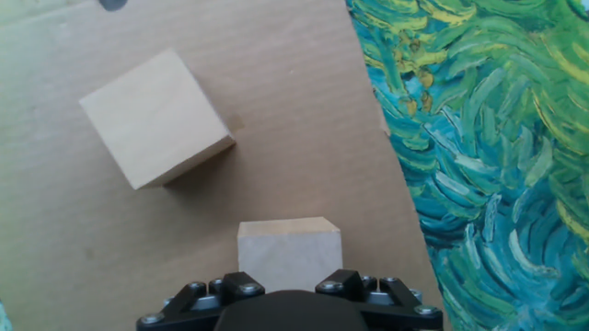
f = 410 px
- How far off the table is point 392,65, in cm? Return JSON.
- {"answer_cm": 0.0}
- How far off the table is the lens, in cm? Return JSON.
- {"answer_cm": 30.5}
